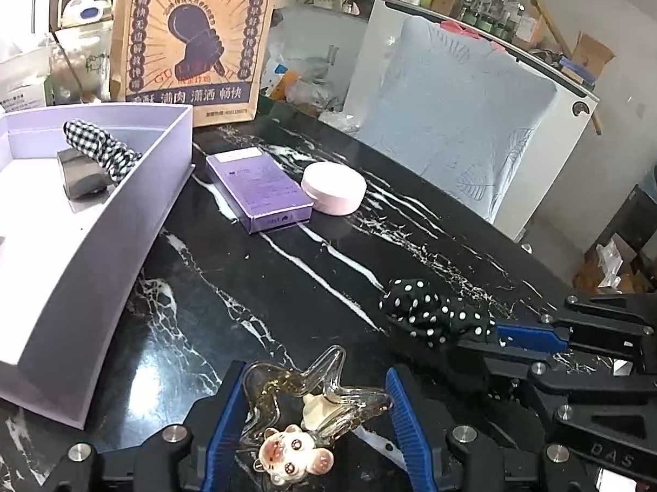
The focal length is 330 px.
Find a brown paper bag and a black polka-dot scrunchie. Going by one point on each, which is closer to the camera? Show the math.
Brown paper bag: at (180, 14), depth ~ 20.9 cm
Black polka-dot scrunchie: at (439, 319), depth ~ 15.3 cm
Depths: 15.3 < 20.9
Closer to the camera: black polka-dot scrunchie
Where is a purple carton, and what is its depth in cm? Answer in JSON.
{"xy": [261, 195], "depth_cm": 22.6}
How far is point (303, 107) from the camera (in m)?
1.722
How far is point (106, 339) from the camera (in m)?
0.141
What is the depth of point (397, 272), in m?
0.227
